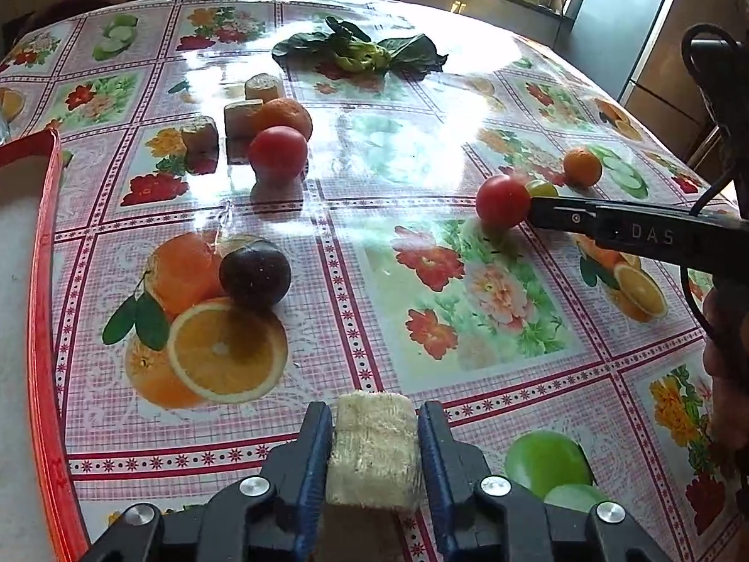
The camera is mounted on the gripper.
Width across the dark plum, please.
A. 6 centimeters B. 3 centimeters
B. 3 centimeters
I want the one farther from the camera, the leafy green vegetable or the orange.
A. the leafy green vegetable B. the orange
A. the leafy green vegetable
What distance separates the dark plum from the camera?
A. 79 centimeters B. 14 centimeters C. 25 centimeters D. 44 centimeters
B. 14 centimeters
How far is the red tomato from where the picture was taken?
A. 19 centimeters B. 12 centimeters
A. 19 centimeters
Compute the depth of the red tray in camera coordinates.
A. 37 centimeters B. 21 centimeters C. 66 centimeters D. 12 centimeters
D. 12 centimeters
